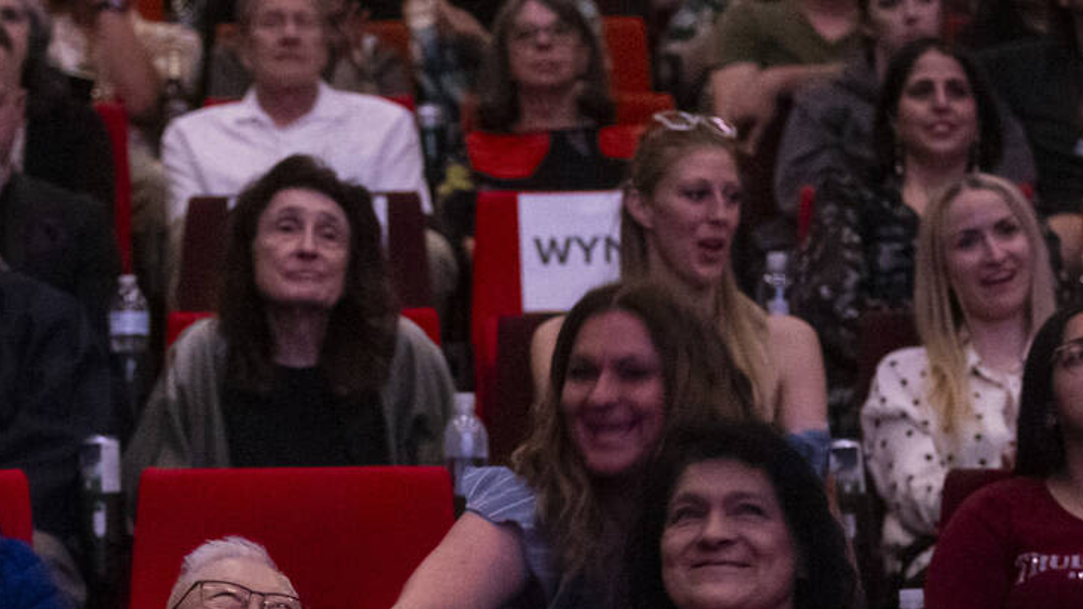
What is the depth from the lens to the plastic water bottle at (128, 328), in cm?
961.2
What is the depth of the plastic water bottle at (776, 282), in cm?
1002.2
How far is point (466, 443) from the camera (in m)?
8.39
